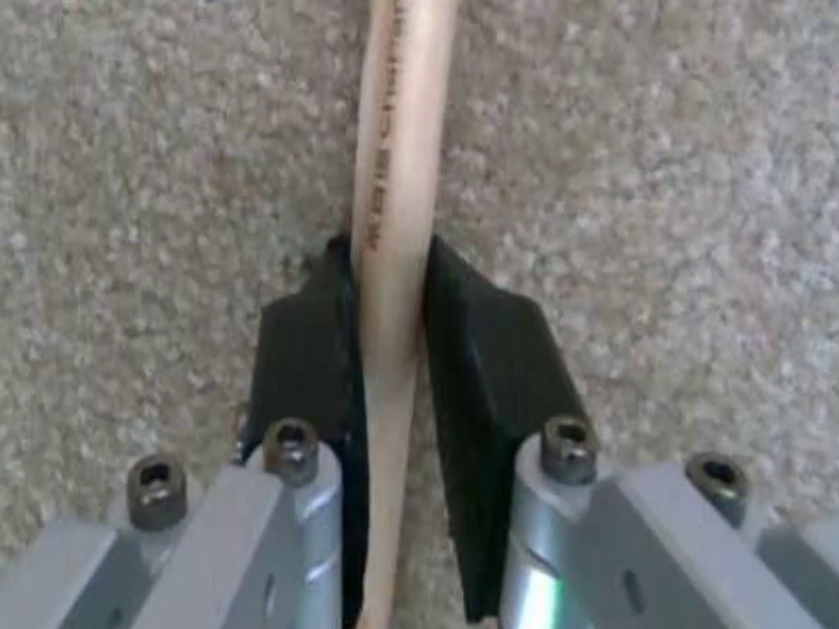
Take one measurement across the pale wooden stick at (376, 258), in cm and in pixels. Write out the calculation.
Physical size ≈ 1.3 cm
Edges: (350, 256), (426, 264)
Size in pixels = √((426 - 350)² + (264 - 256)²) = 76 px
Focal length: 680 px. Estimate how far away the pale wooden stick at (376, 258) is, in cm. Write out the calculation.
Distance from the camera = focal length · physical size / size in pixels = 680 · 1.3 / 76 = 11.6 cm
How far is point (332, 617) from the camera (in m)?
0.089
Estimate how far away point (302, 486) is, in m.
0.081
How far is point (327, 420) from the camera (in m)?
0.088
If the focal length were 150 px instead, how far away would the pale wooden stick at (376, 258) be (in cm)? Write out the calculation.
Distance from the camera = focal length · physical size / size in pixels = 150 · 1.3 / 76 = 2.6 cm
